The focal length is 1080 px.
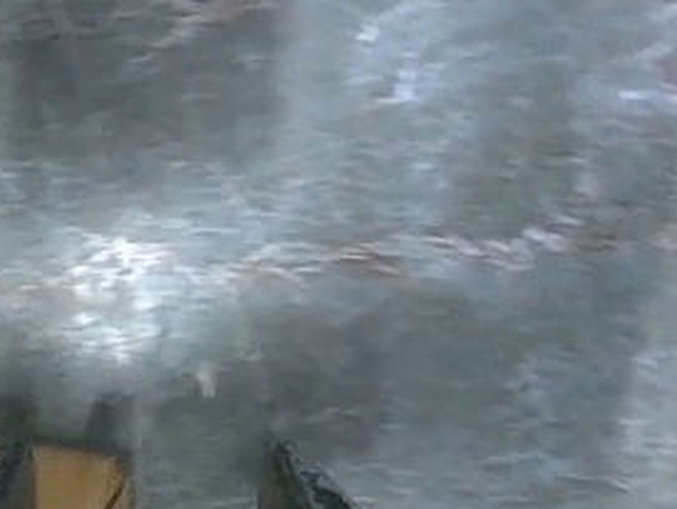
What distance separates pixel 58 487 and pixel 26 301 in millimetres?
28

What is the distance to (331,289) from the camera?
14.7 centimetres

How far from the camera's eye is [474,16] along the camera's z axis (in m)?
0.139

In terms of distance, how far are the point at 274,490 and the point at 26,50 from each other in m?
0.071

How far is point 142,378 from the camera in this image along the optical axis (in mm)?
153

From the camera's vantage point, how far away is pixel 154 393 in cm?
15.3

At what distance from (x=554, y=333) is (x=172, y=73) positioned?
0.061 metres

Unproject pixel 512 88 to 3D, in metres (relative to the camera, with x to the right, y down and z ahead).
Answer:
(0.021, -0.020, 0.139)

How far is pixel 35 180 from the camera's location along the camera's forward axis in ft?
0.495

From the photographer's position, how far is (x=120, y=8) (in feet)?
0.477

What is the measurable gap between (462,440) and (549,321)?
0.77 inches

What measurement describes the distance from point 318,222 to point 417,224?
0.013 m

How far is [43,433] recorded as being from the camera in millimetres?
157

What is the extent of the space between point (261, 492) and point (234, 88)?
0.178 feet

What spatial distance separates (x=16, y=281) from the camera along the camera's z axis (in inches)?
6.06

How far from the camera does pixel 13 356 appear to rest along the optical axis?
0.156 m

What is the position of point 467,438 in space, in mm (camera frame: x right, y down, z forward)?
(17, 25, 147)

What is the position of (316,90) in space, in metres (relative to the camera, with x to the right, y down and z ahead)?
(-0.003, -0.021, 0.143)
